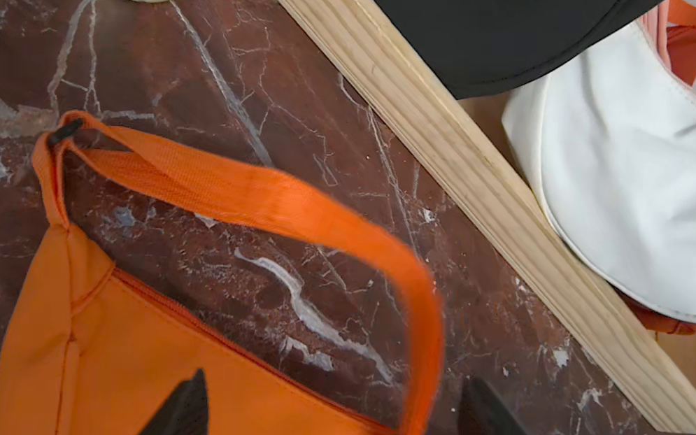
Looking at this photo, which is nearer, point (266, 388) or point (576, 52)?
point (266, 388)

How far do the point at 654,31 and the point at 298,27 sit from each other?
12.34 inches

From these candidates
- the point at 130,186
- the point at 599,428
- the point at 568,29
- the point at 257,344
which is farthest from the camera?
the point at 599,428

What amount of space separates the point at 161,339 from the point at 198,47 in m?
0.158

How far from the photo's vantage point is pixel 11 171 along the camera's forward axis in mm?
206

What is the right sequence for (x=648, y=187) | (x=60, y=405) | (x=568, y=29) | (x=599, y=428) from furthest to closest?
1. (x=599, y=428)
2. (x=648, y=187)
3. (x=568, y=29)
4. (x=60, y=405)

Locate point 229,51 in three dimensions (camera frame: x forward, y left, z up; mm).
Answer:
(289, 76, 100)

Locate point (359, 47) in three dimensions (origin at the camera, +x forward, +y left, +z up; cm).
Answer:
(32.1, -0.8, 11.4)

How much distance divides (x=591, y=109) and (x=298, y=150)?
0.215 meters

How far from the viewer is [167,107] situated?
0.255 m

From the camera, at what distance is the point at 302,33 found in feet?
1.080

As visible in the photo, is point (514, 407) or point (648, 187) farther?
point (514, 407)

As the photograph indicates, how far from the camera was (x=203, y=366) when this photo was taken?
0.728ft

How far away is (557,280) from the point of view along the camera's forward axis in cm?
40.5

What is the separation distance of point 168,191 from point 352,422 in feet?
0.456

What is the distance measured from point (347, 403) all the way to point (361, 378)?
16 millimetres

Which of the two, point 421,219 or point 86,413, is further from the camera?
point 421,219

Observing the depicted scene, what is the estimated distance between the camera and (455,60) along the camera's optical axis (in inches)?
12.99

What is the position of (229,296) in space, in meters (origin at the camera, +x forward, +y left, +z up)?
(0.259, 0.064, -0.038)

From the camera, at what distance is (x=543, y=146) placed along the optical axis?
353mm

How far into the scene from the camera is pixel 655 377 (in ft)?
1.441

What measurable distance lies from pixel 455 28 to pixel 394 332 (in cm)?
19.9

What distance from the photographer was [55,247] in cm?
19.0
